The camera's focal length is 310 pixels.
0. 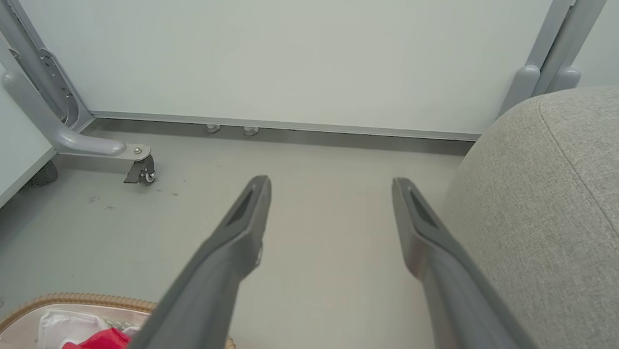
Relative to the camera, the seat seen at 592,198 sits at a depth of 20.0 cm.
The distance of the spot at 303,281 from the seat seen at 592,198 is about 40.4 cm.
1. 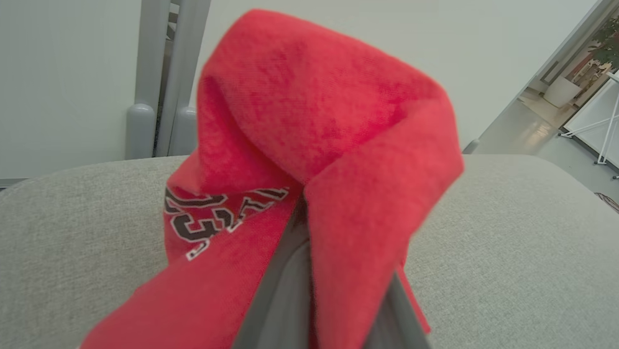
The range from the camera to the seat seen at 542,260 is 32.7 cm.
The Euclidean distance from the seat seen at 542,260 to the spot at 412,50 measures 45.5 cm.
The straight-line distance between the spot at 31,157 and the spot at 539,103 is 426.8 cm.
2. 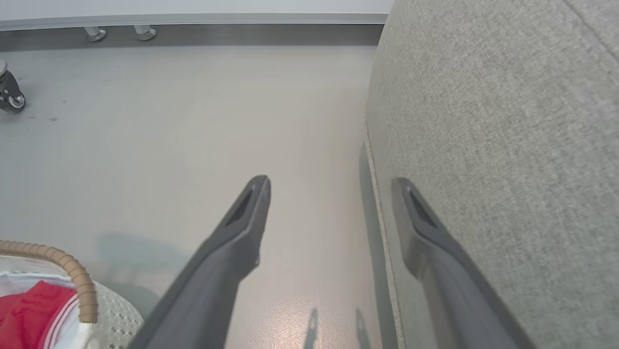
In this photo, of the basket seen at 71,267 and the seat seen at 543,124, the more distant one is the basket.
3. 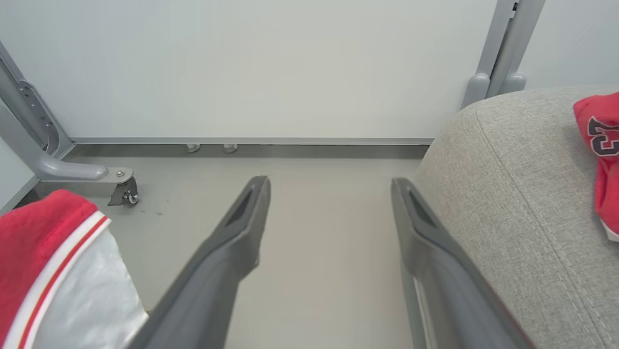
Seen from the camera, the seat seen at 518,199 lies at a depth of 23.7 cm.
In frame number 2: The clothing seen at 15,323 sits 24.7 cm from the camera.
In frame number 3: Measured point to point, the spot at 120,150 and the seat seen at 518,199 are 91.9 cm apart.
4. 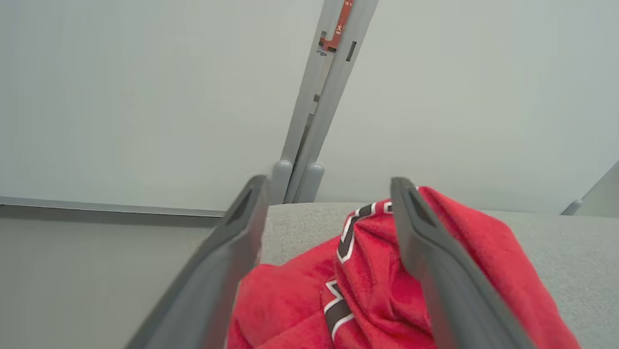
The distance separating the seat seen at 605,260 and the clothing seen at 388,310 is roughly 46.9 cm.
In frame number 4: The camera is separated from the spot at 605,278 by 39.0 cm.
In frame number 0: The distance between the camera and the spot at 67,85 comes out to 68.1 cm.
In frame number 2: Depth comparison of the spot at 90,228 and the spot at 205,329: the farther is the spot at 90,228.
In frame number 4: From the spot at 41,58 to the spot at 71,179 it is 22.9 cm.
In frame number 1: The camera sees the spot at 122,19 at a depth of 38.5 cm.
